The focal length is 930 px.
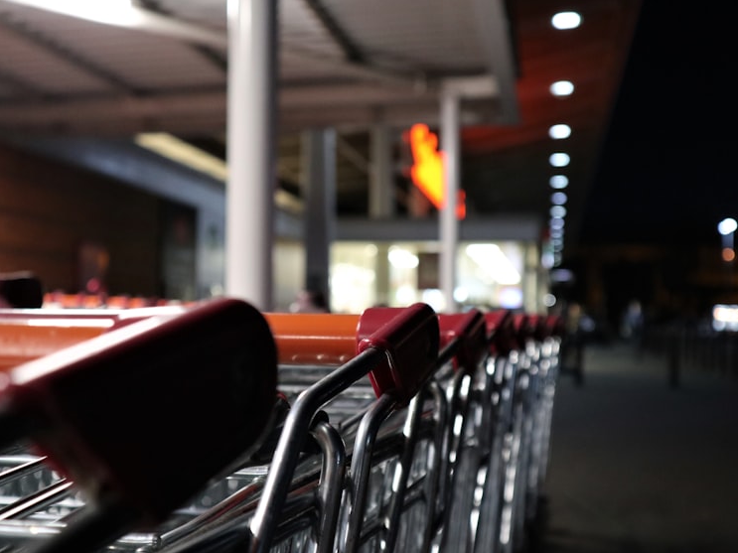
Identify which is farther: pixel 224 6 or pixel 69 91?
pixel 69 91

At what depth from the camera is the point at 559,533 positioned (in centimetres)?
438

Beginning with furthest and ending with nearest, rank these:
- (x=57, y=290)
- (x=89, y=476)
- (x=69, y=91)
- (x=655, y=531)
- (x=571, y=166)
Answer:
(x=571, y=166) → (x=57, y=290) → (x=69, y=91) → (x=655, y=531) → (x=89, y=476)

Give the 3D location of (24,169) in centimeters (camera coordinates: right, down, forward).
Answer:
(-664, -206, 1802)

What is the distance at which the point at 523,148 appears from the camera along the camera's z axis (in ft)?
74.8

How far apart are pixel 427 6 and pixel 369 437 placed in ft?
30.9

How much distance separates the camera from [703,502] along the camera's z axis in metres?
5.22

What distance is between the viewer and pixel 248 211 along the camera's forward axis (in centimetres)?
614

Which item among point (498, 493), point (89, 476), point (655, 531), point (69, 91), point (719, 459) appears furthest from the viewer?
point (69, 91)

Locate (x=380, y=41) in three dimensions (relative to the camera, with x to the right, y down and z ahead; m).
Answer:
(0.14, -2.83, 11.21)

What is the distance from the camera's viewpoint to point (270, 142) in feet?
20.5

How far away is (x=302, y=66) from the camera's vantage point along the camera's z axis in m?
12.3

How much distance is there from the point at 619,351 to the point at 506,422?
28.6m

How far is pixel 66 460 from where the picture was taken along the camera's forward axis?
44 centimetres

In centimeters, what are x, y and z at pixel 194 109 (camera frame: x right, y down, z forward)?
(-268, -256, 1432)

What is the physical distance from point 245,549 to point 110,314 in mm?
325

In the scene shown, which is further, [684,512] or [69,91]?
[69,91]

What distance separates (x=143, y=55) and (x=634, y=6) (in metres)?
6.46

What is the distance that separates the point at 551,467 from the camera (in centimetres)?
643

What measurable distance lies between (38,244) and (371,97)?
8525 mm

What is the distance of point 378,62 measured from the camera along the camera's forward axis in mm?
12120

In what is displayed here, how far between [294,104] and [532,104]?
5.67 m

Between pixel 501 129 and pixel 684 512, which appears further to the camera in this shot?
pixel 501 129
